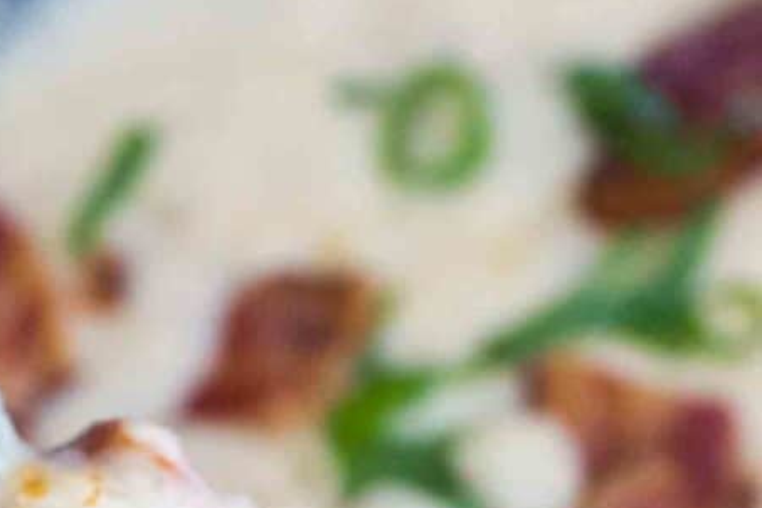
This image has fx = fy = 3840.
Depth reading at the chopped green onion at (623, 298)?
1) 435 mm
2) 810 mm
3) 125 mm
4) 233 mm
1
